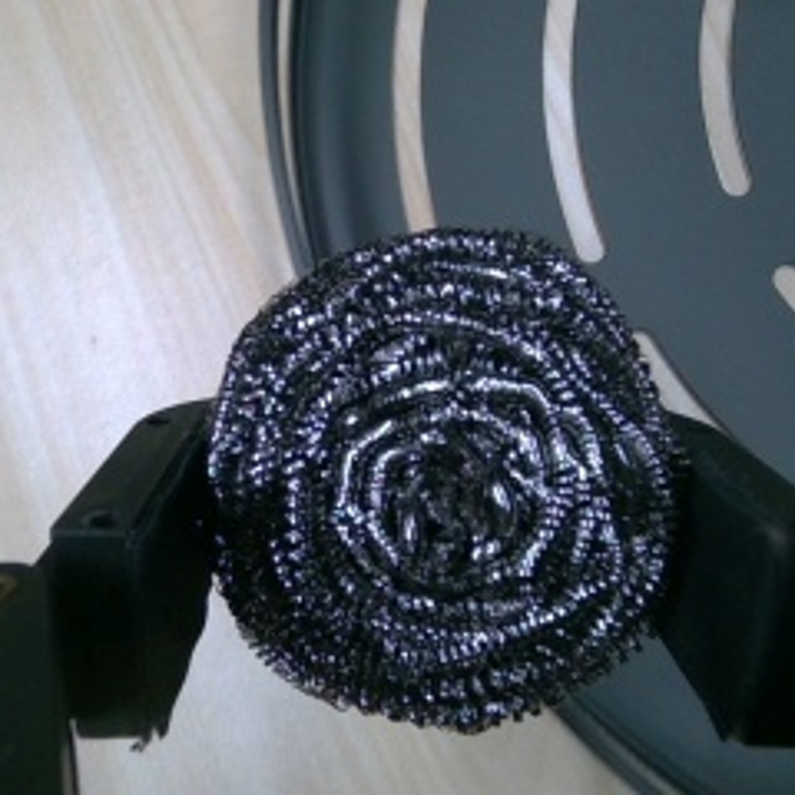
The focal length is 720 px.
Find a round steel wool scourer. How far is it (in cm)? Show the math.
Position in the image: (448, 455)
Endpoints: (432, 722), (456, 232)
Span in the image = √((456 − 432)² + (722 − 232)²) = 491 px
Physical span ≈ 4.8 cm
Distance from the camera = focal length × physical span ÷ span in the image = 720 × 4.8 ÷ 491 = 7.0 cm
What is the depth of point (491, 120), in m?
0.19
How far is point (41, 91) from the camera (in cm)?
20.9
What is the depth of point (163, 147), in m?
0.20
